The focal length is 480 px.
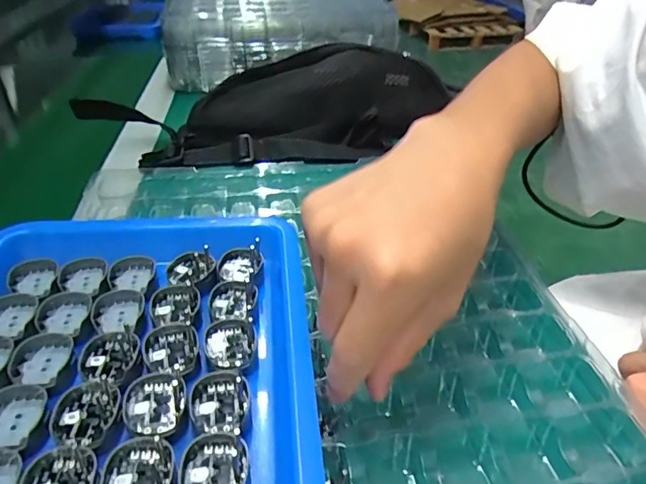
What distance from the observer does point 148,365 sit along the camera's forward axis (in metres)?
0.22

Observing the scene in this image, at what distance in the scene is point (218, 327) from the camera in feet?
0.77

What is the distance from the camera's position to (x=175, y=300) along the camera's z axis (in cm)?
25.3

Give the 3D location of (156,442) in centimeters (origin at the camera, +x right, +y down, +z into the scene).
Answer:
(-6.5, 7.8, 18.6)

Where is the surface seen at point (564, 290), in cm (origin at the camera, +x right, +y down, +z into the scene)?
(21.5, 4.3, 42.4)

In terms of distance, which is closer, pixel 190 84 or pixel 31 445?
pixel 31 445

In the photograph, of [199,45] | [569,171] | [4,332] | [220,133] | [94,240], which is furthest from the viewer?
[199,45]

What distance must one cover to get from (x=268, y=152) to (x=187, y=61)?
0.715 feet

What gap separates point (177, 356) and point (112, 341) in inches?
1.32

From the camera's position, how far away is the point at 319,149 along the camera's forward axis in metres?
0.47

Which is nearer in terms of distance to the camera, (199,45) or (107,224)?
(107,224)

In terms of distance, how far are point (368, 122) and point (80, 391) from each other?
1.191 ft

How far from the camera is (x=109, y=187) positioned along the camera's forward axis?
0.38 metres

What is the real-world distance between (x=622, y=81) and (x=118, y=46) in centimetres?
87.0

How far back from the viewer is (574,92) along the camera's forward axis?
0.30 meters

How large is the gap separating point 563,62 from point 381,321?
245 mm

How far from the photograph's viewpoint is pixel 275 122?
49.0cm

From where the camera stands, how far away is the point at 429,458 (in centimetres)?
21.9

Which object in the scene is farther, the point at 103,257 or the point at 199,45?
the point at 199,45

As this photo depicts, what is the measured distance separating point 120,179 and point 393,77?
0.29 metres

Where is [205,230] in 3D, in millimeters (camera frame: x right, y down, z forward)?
(-71, -7, 289)

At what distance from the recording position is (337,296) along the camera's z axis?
19.1 cm

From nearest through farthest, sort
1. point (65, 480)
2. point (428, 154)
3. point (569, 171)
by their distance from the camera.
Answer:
point (65, 480)
point (428, 154)
point (569, 171)
